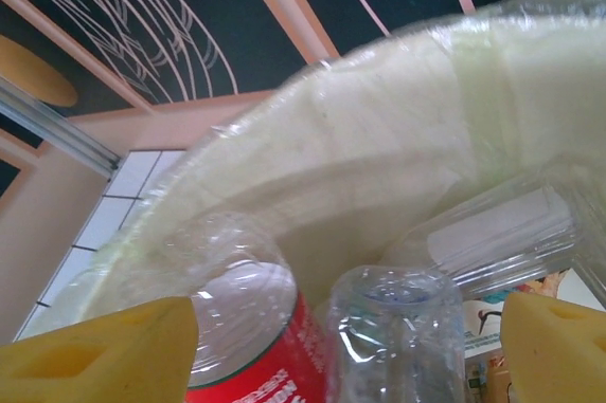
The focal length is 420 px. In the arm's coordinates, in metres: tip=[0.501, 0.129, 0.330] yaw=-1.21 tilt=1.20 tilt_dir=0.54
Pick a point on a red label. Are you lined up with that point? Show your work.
Red label: pixel (283, 380)
Going straight down, the gripper lands at: (445, 392)
Error right in the image ≈ -0.054 m
Error up in the image ≈ 0.004 m
Image right, in the arm's axes = (cos(yaw), sin(yaw)) = (cos(-1.21), sin(-1.21)) = (0.353, -0.936)
Image up, in the arm's axes = (-sin(yaw), cos(yaw)) = (0.936, 0.353)
Move = error right × image right + error up × image up = -0.054 × (0.353, -0.936) + 0.004 × (0.936, 0.353) = (-0.015, 0.052) m
Goal = tip + move = (0.501, 0.129) + (-0.015, 0.052) = (0.486, 0.181) m
Length of the move = √((-0.015)² + 0.052²) = 0.054 m
Lined up (within 0.02 m)? 0.054 ≥ 0.02, so no
